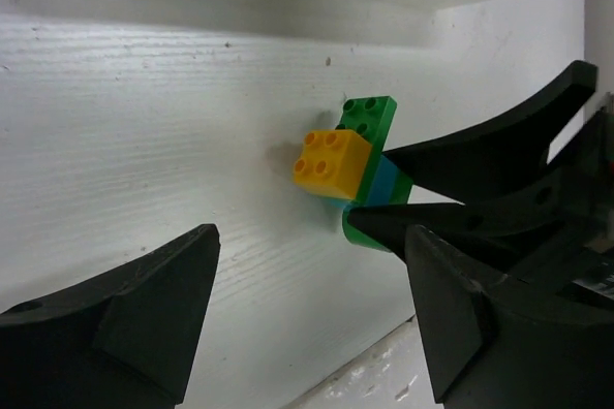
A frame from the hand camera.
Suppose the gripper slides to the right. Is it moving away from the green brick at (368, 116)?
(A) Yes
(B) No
(B)

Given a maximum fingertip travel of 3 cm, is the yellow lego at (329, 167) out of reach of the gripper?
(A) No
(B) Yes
(B)

